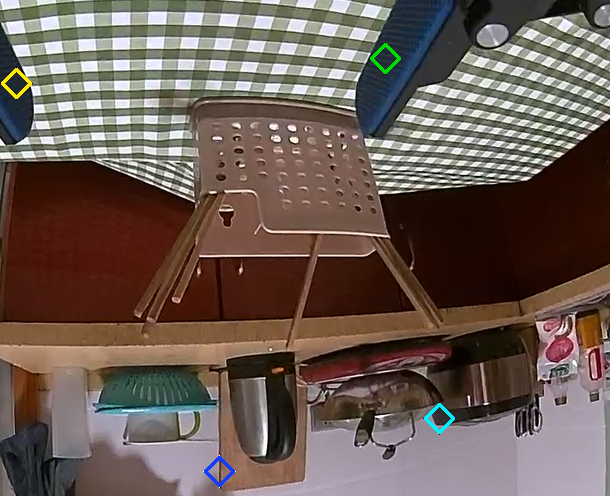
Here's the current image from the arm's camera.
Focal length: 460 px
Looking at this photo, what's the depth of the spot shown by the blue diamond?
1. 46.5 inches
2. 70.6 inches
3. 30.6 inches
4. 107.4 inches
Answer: 1
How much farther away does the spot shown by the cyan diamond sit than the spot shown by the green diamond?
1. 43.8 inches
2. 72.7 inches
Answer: 1
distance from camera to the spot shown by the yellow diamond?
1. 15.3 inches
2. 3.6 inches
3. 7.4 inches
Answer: 2
